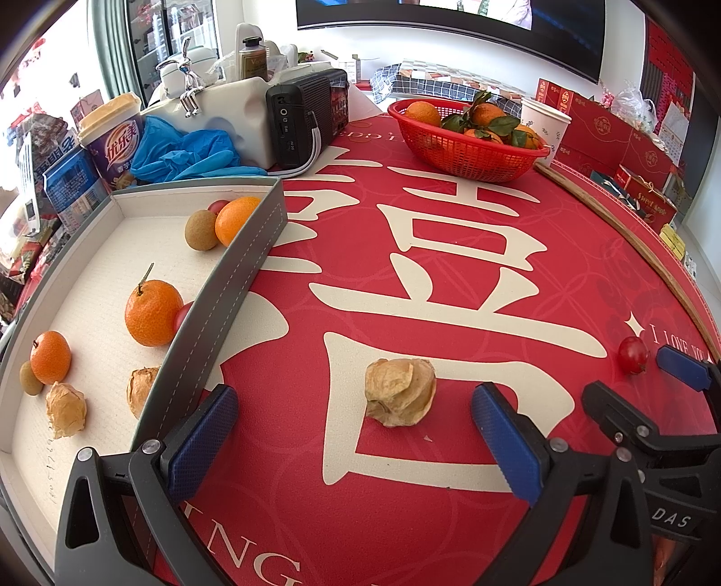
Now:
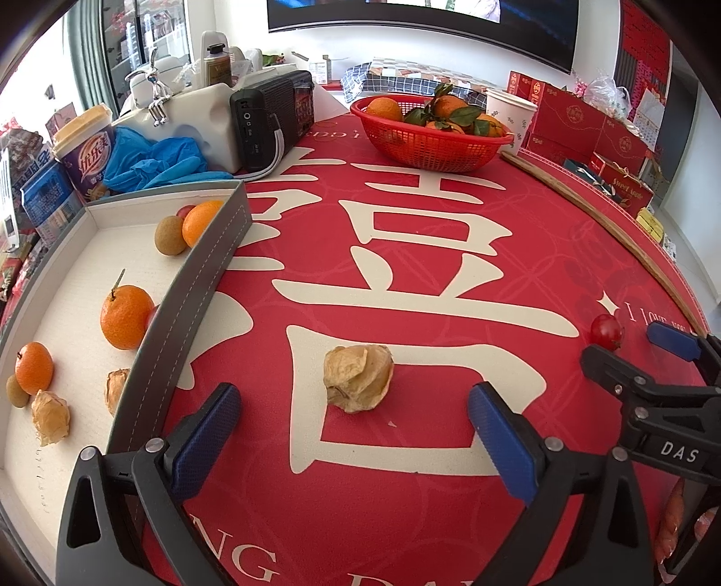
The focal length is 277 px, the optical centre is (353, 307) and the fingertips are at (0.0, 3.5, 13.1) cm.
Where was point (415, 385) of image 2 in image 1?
[453, 401]
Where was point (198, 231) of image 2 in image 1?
[234, 228]
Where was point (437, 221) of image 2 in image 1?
[476, 231]
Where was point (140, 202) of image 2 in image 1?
[169, 193]
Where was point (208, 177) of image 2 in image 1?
[242, 172]
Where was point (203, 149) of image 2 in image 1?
[235, 143]
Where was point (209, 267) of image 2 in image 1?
[244, 266]
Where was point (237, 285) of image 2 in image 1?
[272, 286]
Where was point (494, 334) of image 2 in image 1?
[530, 351]
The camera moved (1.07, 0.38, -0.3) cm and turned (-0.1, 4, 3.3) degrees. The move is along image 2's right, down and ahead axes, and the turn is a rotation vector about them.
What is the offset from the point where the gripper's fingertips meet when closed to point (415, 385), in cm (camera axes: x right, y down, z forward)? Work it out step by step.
Match in image 1: (453, 401)
Lens distortion: too large to triangulate
Depth by eye ≈ 11.8 cm
Right of the camera ≈ 2.8 cm
Down from the camera ≈ 3.5 cm
From the fingertips = (right, down, depth) − fingertips = (2.8, 3.5, 11.8) − (0.0, 3.5, 13.1) = (2.8, 0.0, -1.3) cm
Between the fingers? maybe
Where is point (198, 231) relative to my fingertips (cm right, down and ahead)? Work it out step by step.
Match in image 1: (234, 228)
Lens distortion: too large to triangulate
Depth by eye ≈ 14.6 cm
Right of the camera ≈ -9.5 cm
Down from the camera ≈ -4.7 cm
From the fingertips = (right, down, depth) − fingertips = (-9.5, -4.7, 14.6) − (0.0, 3.5, 13.1) = (-9.5, -8.2, 1.5) cm
Between the fingers? no
